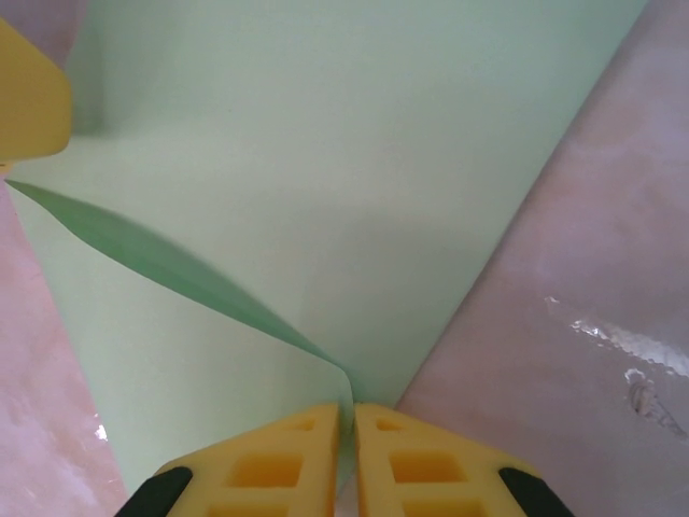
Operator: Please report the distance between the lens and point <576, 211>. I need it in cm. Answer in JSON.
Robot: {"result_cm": 8.4}
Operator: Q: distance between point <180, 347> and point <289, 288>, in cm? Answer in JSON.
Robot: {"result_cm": 3.4}
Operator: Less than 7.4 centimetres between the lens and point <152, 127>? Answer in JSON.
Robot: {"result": false}
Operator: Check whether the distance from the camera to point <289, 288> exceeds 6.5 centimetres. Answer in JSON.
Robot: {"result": true}
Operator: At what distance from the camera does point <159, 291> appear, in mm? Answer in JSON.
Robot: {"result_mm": 108}
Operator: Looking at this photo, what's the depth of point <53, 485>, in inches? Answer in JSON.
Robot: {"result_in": 4.7}
